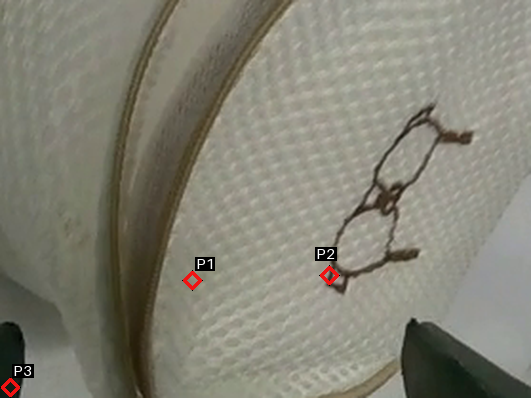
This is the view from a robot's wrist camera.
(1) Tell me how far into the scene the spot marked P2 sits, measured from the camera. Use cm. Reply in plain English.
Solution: The spot marked P2 appears at a camera distance of 19.2 cm.
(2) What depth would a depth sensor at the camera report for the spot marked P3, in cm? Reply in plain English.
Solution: The camera is separated from the spot marked P3 by 13.8 cm.
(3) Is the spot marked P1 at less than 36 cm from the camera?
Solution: Yes.
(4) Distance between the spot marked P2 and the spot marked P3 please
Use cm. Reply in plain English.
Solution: Taking depth into account, the spot marked P2 and the spot marked P3 are 8.6 cm apart.
